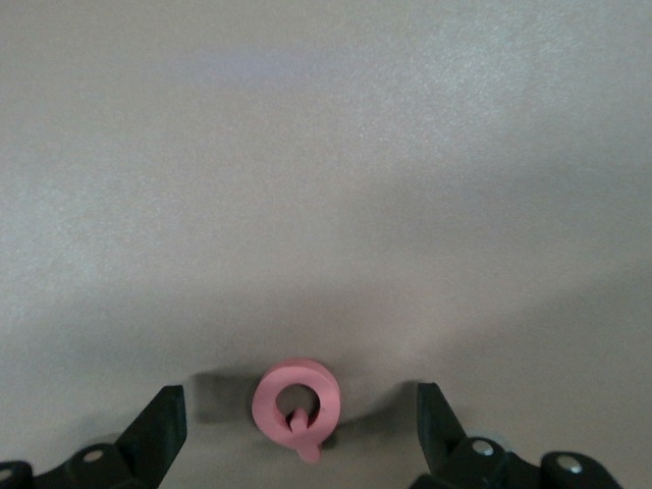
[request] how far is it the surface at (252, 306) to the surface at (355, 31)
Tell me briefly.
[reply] Just about 4.3 inches.
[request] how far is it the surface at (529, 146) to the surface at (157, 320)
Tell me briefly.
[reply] Just about 6.2 inches.
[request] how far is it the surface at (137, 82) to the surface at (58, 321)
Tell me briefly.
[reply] Just about 3.8 inches.
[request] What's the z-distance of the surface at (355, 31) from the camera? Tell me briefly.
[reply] Looks like 5.6 inches.
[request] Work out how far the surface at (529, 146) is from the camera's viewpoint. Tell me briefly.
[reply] Roughly 5.8 inches from the viewpoint.
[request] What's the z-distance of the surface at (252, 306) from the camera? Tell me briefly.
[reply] 6.0 inches or so.
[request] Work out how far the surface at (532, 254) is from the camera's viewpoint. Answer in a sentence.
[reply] That's 5.9 inches.
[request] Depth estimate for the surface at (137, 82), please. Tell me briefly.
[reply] About 5.7 inches.
